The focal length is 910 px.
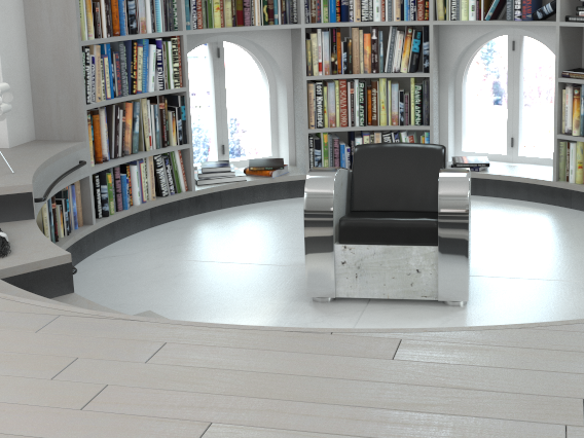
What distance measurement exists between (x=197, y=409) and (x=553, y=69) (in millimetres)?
28534

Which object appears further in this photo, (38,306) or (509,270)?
(509,270)

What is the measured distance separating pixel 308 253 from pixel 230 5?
246 centimetres

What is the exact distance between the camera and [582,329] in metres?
2.45

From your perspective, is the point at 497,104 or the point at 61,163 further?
the point at 497,104

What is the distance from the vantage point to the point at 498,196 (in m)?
6.59

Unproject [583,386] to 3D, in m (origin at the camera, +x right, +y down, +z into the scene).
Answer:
(0.68, 0.39, 2.13)

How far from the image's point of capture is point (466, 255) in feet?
14.6

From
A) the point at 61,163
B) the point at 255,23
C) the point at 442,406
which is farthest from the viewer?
the point at 255,23

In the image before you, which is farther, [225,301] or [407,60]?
[407,60]

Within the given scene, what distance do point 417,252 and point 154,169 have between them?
2347 millimetres

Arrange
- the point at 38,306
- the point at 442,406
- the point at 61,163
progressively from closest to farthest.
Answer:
1. the point at 442,406
2. the point at 38,306
3. the point at 61,163

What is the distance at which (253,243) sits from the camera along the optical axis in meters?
5.74

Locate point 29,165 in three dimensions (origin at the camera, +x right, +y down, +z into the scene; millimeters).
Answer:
(-1374, -287, 4868)

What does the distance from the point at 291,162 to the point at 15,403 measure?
5015mm

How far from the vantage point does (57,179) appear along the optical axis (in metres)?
4.97

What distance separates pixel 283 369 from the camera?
90.5 inches

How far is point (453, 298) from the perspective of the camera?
452 centimetres

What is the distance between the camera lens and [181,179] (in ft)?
20.8

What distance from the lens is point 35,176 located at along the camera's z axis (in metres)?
4.70

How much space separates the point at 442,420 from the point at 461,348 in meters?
0.39

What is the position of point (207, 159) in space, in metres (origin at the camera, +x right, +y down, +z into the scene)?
(-2.34, -1.64, 25.34)

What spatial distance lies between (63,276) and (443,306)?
1.84m
